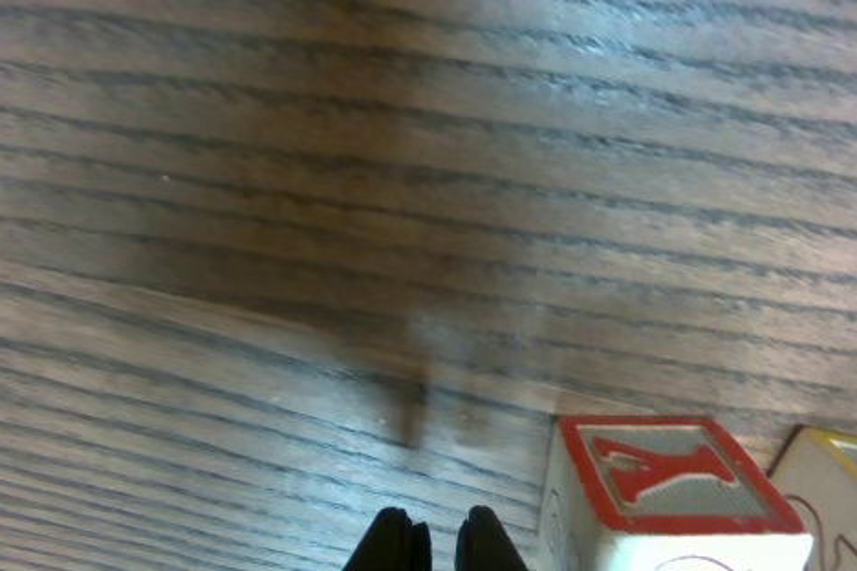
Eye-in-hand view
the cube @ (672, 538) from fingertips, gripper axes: 35 millimeters right, 12 millimeters up, 11 millimeters back
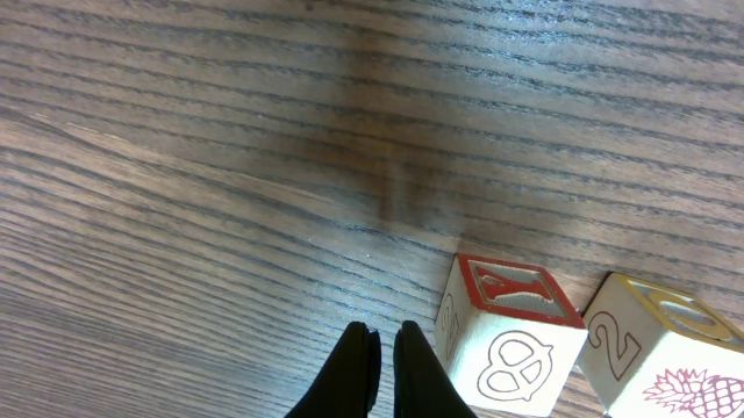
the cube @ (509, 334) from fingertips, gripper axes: 35 millimeters right, 4 millimeters up, 1 millimeter back
